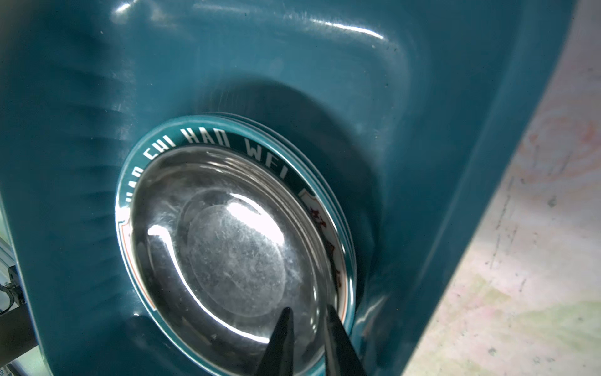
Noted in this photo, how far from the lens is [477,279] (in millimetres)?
120

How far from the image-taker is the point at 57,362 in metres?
0.18

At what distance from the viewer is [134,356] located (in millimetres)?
212

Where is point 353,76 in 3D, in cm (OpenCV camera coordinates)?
(2.5, -5.9, 11.1)

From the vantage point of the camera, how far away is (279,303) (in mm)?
139

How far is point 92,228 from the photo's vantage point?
181 mm

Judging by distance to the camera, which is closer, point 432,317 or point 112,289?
point 432,317

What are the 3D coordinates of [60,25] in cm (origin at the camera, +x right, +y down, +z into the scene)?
(-14.4, -9.4, 12.4)

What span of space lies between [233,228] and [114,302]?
0.19 m

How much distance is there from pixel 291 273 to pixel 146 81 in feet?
0.53

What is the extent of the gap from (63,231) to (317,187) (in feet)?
0.69

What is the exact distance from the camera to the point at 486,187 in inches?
4.24

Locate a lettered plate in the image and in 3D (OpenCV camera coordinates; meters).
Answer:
[211,138], at (-0.048, -0.028, 0.107)

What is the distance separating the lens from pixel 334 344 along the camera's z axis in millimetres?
71

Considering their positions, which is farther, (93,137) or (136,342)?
(136,342)

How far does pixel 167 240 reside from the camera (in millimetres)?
148

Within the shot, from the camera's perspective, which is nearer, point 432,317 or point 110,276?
point 432,317

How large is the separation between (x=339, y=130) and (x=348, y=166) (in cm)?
2.0
